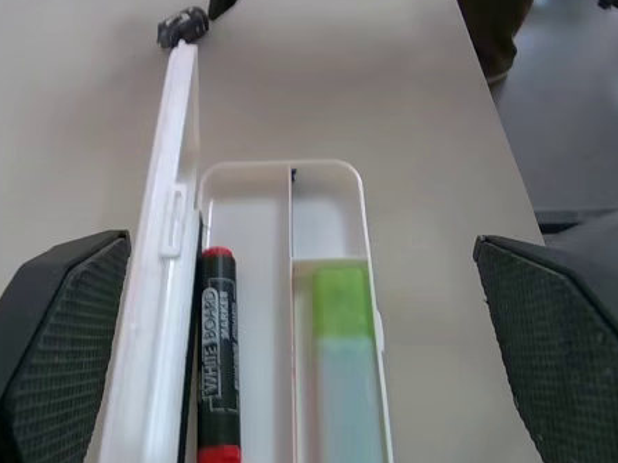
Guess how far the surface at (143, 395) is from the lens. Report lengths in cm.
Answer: 14.0
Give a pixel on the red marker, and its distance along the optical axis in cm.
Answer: (217, 413), 21.9 centimeters
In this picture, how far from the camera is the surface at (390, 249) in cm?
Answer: 27.2
